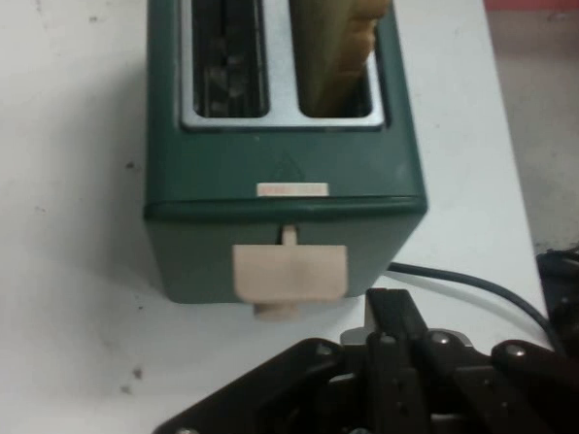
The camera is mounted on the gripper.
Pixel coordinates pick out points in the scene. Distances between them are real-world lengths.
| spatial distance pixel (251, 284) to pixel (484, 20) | 38.4 cm |
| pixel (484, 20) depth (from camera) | 52.1 cm |
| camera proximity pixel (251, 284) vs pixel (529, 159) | Pixel (251, 284) |
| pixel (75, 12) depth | 48.3 cm |
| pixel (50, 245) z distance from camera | 40.5 cm |
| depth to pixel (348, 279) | 35.3 cm |
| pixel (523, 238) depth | 44.1 cm |
